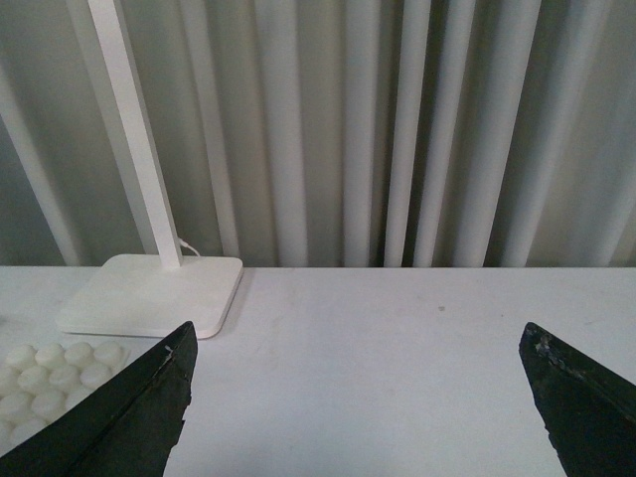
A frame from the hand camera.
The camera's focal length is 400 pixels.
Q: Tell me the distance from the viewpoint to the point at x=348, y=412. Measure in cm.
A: 38.4 cm
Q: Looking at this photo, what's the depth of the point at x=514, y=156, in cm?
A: 55.0 cm
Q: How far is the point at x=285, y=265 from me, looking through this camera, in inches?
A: 25.7 in
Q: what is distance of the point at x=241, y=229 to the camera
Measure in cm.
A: 64.0 cm
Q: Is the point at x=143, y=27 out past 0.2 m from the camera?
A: yes
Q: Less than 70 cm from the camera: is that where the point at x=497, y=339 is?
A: yes
